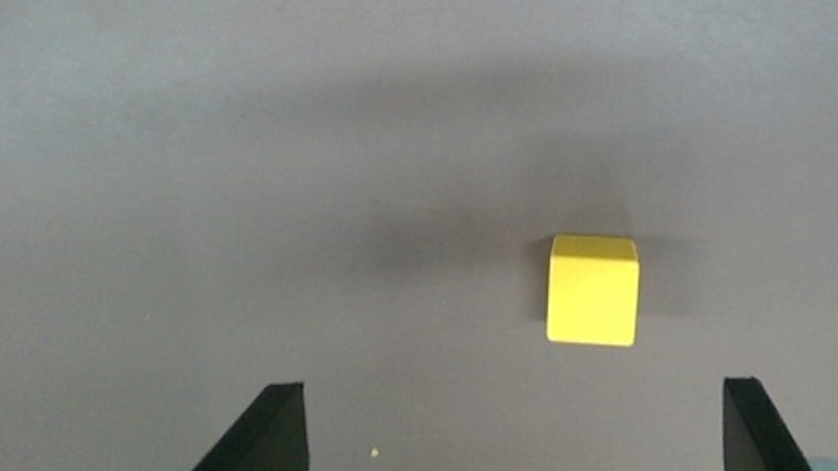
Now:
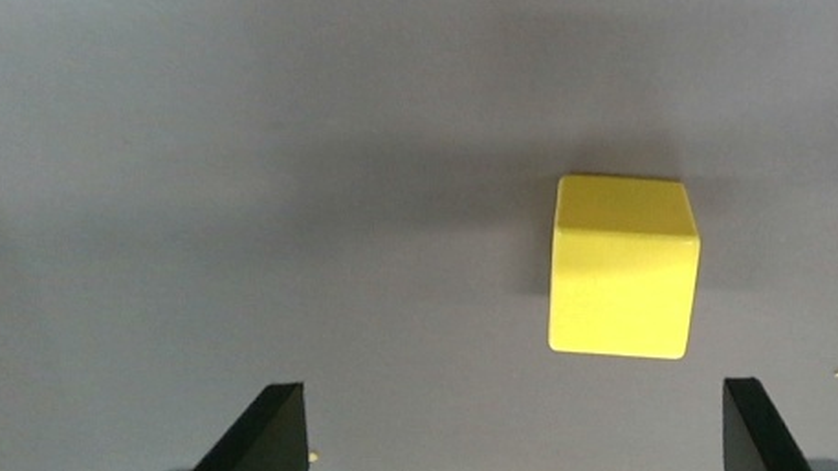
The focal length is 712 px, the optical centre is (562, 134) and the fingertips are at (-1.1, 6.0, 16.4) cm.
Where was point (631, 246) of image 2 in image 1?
[597, 266]
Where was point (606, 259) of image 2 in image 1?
[581, 274]
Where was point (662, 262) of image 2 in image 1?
[616, 276]
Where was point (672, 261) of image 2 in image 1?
[622, 275]
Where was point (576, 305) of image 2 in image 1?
[564, 307]
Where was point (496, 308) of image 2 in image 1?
[511, 320]
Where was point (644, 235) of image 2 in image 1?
[605, 259]
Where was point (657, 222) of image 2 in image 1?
[613, 252]
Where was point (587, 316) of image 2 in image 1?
[571, 314]
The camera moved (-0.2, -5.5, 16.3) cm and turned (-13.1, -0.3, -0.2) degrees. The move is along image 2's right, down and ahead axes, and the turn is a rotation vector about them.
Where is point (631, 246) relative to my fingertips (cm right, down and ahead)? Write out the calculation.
In image 1: (597, 266)
Lens distortion: small
Without the rotation = (597, 266) rotated by (13.1, 0.3, 0.2) degrees = (600, 102)
Shift in y = 102 − 246 = -144 px
Pixels from centre = 102 − 134 = -32 px
Depth = (focal length × move down − pixels from centre × move ahead) ÷ shift = (712 × (-5.5) − (-32) × 16.3) ÷ (-144) = (-3916 − (-521.6)) ÷ (-144) = -3394.4 ÷ (-144) = 23.6 cm
Right of the camera = (x − centre x) × depth ÷ focal length = (631 − 562) × 23.6 ÷ 712 = 2.3 cm
Down from the camera = (y − centre y) × depth ÷ focal length = (246 − 134) × 23.6 ÷ 712 = 3.7 cm
From the fingertips = (right, down, depth) − fingertips = (2.3, 3.7, 23.6) − (-1.1, 6.0, 16.4) = (3.4, -2.3, 7.2) cm
Would the fingertips close on that exact spot? no
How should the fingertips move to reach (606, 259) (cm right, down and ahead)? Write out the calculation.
In image 1: (581, 274)
Lens distortion: small
Without the rotation = (581, 274) rotated by (13.1, 0.3, 0.2) degrees = (584, 110)
Shift in y = 110 − 259 = -149 px
Pixels from centre = 110 − 134 = -24 px
Depth = (focal length × move down − pixels from centre × move ahead) ÷ shift = (712 × (-5.5) − (-24) × 16.3) ÷ (-149) = (-3916 − (-391.2)) ÷ (-149) = -3524.8 ÷ (-149) = 23.7 cm
Right of the camera = (x − centre x) × depth ÷ focal length = (606 − 562) × 23.7 ÷ 712 = 1.5 cm
Down from the camera = (y − centre y) × depth ÷ focal length = (259 − 134) × 23.7 ÷ 712 = 4.2 cm
From the fingertips = (right, down, depth) − fingertips = (1.5, 4.2, 23.7) − (-1.1, 6.0, 16.4) = (2.6, -1.8, 7.3) cm
Would the fingertips close on that exact spot? no
